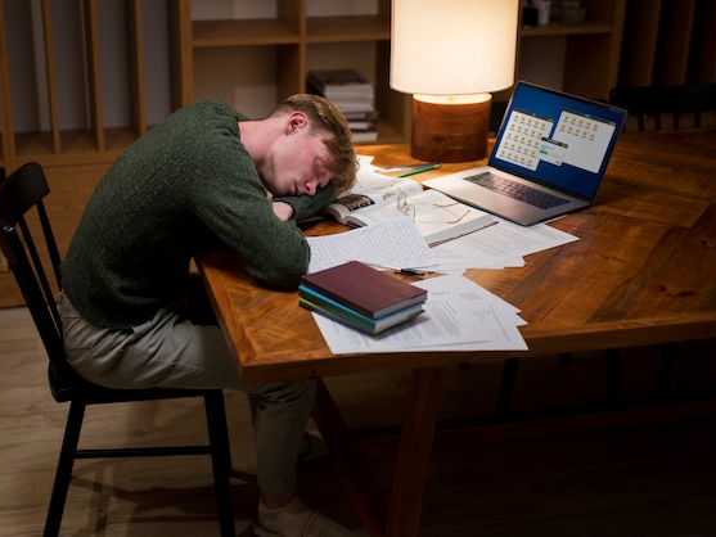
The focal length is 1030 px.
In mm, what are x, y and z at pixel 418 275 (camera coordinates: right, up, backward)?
(124, -15, -2106)

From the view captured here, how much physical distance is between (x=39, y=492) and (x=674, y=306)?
5.55 ft

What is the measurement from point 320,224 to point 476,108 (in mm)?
749

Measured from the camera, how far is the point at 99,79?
3.68 meters

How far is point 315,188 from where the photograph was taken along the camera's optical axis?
2331mm

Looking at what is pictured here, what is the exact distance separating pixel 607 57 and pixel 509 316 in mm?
2662

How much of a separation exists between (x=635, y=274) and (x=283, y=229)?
74cm

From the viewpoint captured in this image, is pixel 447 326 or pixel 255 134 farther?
pixel 255 134

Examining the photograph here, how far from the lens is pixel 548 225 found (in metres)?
2.45

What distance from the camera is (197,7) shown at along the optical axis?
4.09 m

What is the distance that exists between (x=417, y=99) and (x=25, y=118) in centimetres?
183

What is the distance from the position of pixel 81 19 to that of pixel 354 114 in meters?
1.12

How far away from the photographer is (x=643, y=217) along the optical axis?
2.49 metres

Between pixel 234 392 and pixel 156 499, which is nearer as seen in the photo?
pixel 156 499

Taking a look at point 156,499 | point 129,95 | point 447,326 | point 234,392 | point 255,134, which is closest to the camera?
point 447,326

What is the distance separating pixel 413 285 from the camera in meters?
1.94

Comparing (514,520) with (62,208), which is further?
(62,208)

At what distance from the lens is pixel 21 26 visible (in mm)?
3894

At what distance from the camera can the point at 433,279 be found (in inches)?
82.2

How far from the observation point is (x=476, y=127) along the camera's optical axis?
293cm

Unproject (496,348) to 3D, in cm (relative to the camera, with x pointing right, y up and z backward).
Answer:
(24, -14, -180)

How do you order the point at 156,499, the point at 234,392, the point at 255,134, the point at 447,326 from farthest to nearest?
the point at 234,392 > the point at 156,499 > the point at 255,134 > the point at 447,326

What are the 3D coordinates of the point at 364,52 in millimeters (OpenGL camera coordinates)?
(27, 921, -4364)
